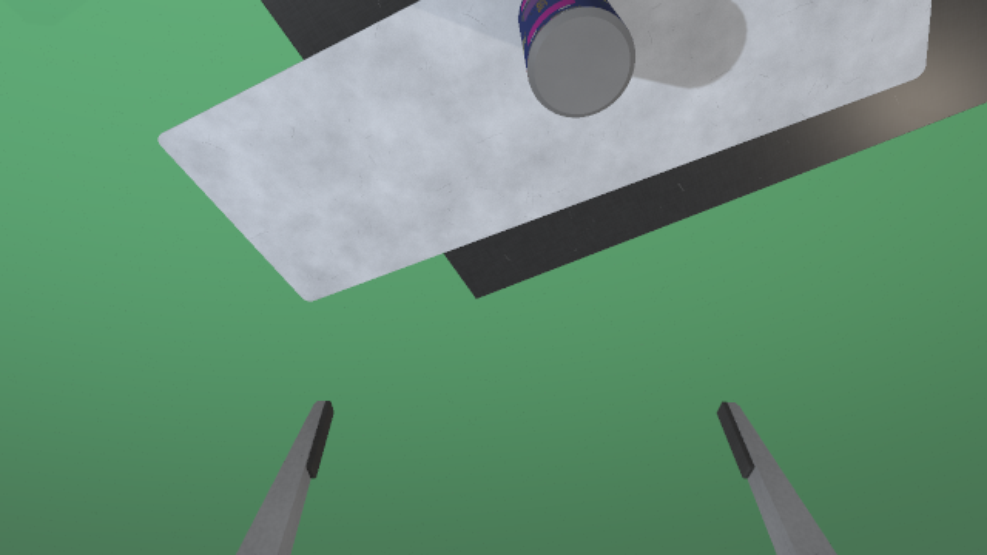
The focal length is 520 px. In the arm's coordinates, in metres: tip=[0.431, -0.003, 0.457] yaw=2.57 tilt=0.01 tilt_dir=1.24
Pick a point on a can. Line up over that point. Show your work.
Can: pixel (576, 54)
Going straight down, the gripper lands at: (498, 11)
Error right in the image ≈ 0.044 m
Error up in the image ≈ 0.006 m, after correcting for the viewing angle (in raw pixels, the point is below the landing spot)
Image right, in the arm's axes = (cos(yaw), sin(yaw)) = (cos(2.57), sin(2.57)) = (-0.841, 0.541)
Image up, in the arm's axes = (-sin(yaw), cos(yaw)) = (-0.541, -0.841)
Move = error right * image right + error up * image up = 0.044 * (-0.841, 0.541) + 0.006 * (-0.541, -0.841) = (-0.040, 0.019) m
New position = tip + move = (0.431, -0.003) + (-0.040, 0.019) = (0.391, 0.016) m
Distance to move = sqrt((-0.040)^2 + 0.019^2) = 0.044 m
Already lined up (within 0.02 m)? 0.044 >= 0.02, so no
